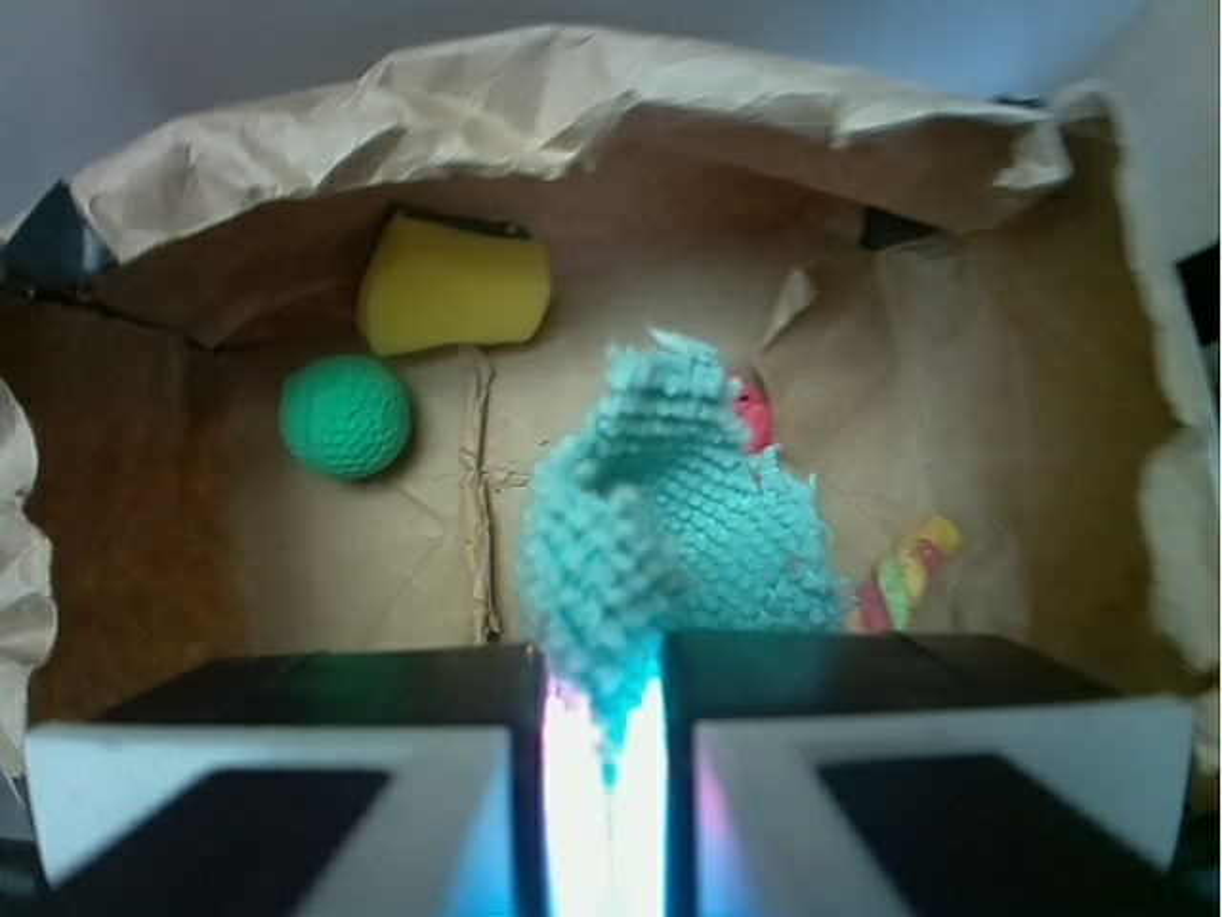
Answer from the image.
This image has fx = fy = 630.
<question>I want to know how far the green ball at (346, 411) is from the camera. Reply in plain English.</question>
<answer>It's roughly 20.2 centimeters from the lens.</answer>
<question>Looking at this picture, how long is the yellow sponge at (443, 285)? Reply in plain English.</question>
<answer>About 5.9 centimeters.</answer>
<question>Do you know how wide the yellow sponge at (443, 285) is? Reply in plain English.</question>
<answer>It measures about 3.7 centimeters.</answer>
